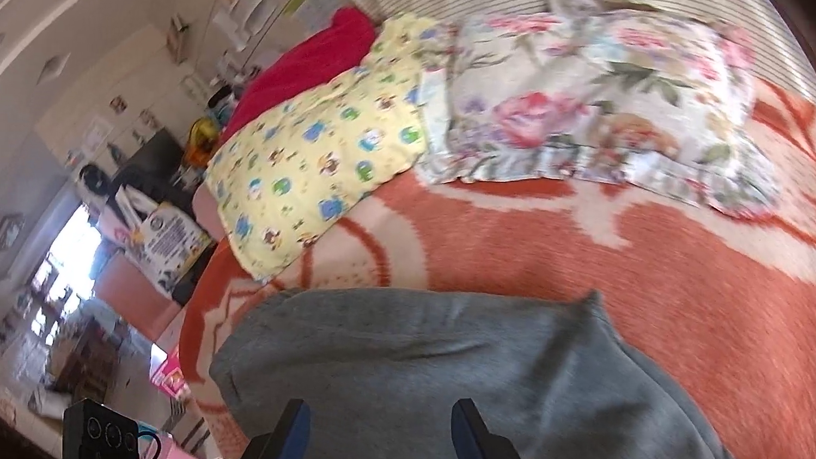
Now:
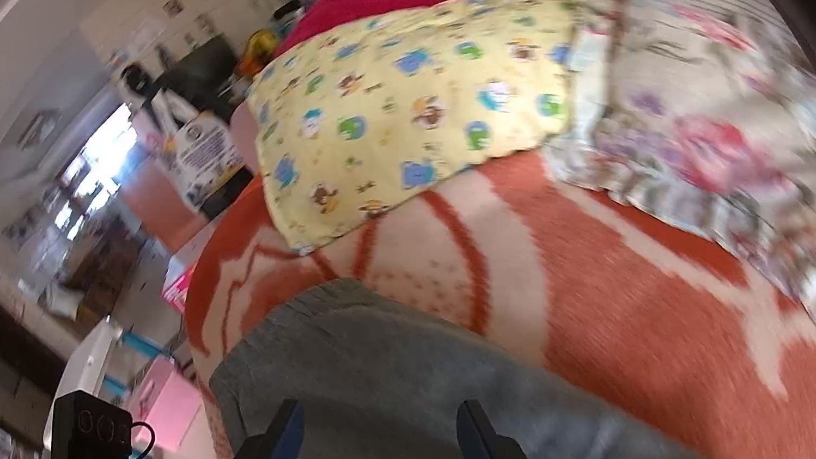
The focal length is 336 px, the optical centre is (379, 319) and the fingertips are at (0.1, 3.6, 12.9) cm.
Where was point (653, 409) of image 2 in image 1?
[507, 290]
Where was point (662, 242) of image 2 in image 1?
[500, 193]
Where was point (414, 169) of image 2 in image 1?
[328, 205]
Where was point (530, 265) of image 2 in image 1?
[411, 241]
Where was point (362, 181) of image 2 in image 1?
[295, 221]
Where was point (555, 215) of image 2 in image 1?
[426, 206]
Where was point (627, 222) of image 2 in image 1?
[475, 192]
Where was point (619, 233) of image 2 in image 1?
[469, 201]
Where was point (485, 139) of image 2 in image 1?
[370, 171]
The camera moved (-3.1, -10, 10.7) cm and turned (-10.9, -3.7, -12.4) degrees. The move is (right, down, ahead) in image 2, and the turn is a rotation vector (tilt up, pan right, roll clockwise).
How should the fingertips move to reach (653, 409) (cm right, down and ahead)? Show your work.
Match in image 1: (507, 290)
Lens distortion: too large to triangulate
Estimated depth ~ 14.3 cm
Right of the camera ~ 16.1 cm
Down from the camera ~ 5.3 cm
Offset = (right, down, depth) - fingertips = (16.1, 5.3, 14.3) - (0.1, 3.6, 12.9) = (16.0, 1.7, 1.4) cm
Is that point where the fingertips would close? no
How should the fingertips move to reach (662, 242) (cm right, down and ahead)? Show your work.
Match in image 1: (500, 193)
Lens distortion: too large to triangulate
Estimated depth ~ 17.9 cm
Right of the camera ~ 21.1 cm
Down from the camera ~ -5.8 cm
Offset = (right, down, depth) - fingertips = (21.1, -5.8, 17.9) - (0.1, 3.6, 12.9) = (21.0, -9.4, 5.0) cm
Is that point where the fingertips would close? no
